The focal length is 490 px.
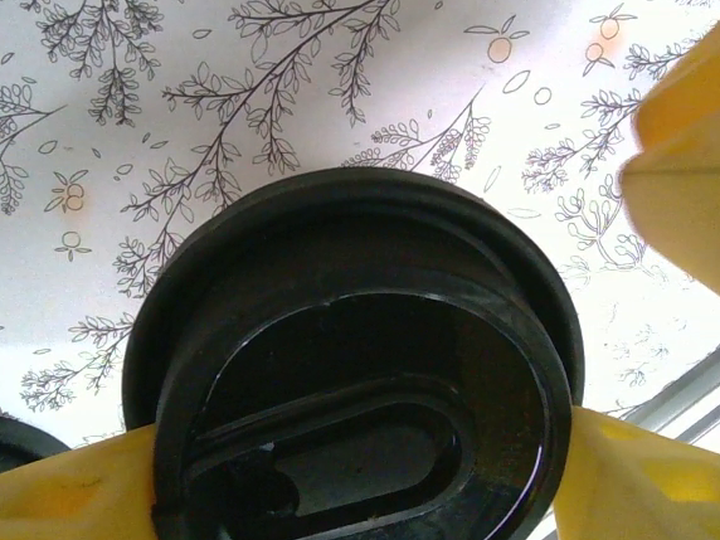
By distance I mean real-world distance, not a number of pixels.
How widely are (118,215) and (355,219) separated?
0.12m

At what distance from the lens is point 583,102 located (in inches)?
6.85

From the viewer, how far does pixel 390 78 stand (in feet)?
0.54

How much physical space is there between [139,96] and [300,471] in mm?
130

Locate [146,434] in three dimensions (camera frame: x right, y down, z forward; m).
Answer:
(-0.037, 0.028, 0.084)

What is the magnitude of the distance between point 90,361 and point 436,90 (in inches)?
6.20

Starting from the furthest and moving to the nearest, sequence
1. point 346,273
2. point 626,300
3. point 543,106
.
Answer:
point 626,300
point 543,106
point 346,273

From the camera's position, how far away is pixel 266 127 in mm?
163

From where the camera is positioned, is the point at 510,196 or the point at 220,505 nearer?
the point at 220,505

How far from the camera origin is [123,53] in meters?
0.15

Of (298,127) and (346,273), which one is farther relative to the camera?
(298,127)

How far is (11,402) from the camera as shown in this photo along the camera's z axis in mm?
180

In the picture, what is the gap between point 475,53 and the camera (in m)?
0.16

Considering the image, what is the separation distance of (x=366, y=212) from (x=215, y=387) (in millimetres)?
36

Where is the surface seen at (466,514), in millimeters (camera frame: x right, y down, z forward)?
(19, 44, 90)

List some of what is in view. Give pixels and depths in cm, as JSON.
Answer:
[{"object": "black lid", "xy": [358, 373], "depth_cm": 7.6}]

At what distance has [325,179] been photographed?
7.8 centimetres

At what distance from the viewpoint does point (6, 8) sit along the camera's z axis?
143 millimetres
